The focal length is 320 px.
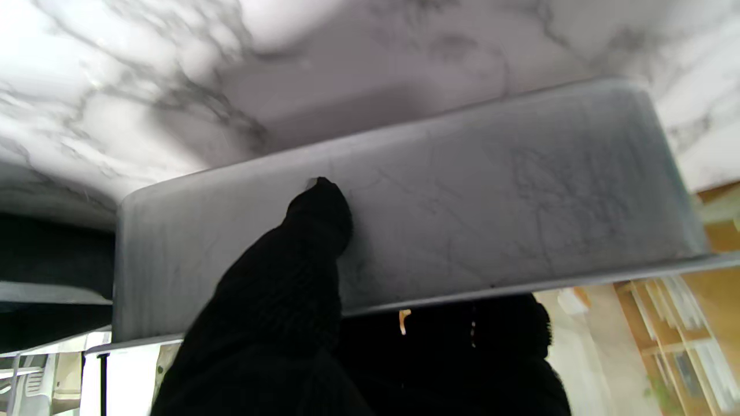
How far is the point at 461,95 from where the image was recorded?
0.533 ft

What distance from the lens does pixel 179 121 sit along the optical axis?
14.9cm

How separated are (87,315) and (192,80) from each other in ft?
1.042

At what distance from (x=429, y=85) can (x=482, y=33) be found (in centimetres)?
3.1

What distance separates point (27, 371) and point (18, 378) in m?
0.164

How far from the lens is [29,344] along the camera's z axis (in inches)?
14.41

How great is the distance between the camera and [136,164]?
17.3 cm

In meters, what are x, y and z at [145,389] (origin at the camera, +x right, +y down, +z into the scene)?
(-0.748, 0.578, 1.075)

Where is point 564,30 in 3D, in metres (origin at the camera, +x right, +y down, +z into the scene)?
(0.086, -0.082, 0.134)

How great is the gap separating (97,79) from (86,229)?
16.7 cm

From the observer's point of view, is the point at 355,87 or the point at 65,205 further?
the point at 65,205

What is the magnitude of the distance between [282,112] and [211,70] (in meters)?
0.037

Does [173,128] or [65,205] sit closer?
[173,128]

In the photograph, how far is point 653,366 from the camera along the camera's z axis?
53.9 centimetres

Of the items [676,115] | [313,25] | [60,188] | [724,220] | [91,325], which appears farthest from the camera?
[724,220]

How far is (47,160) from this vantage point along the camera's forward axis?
0.521 ft

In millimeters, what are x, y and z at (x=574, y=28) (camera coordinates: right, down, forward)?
(91, -83, 134)

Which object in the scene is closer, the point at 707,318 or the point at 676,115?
the point at 676,115

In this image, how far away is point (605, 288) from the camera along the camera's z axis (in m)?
0.595

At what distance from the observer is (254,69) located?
0.128 meters

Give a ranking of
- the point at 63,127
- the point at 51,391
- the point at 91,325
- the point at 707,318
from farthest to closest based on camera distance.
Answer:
the point at 51,391 → the point at 707,318 → the point at 91,325 → the point at 63,127

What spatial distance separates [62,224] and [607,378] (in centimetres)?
79.3

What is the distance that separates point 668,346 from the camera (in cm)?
53.3
